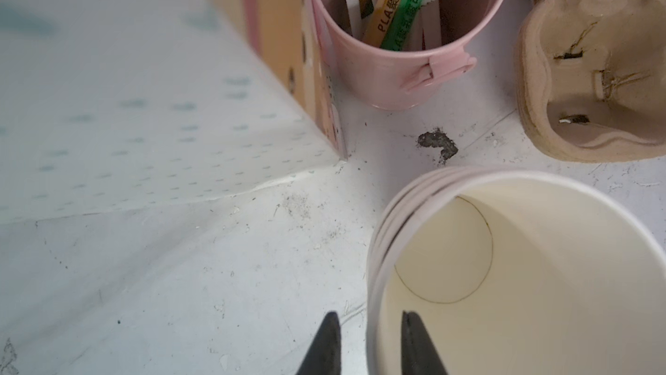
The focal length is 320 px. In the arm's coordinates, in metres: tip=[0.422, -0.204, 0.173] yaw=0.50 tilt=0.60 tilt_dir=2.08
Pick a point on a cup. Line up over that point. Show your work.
Cup: at (393, 79)
Going straight down, the gripper lands at: (371, 335)
Gap right in the picture ≈ 0.012 m
Gap up in the picture ≈ 0.098 m
Picture right, in the arm's axes = (cos(yaw), sin(yaw)) = (cos(0.50), sin(0.50)) = (0.878, 0.479)
Picture up, in the arm's axes = (-sin(yaw), cos(yaw)) = (-0.479, 0.878)
Move = gap right × picture right + gap up × picture up = 0.012 × (0.878, 0.479) + 0.098 × (-0.479, 0.878) = (-0.036, 0.092) m
Goal = tip + move = (0.422, -0.204) + (-0.036, 0.092) = (0.386, -0.112) m
Distance to move = √((-0.036)² + 0.092²) = 0.099 m
Lined up before the move (within 0.02 m)? 0.099 ≥ 0.02, so no
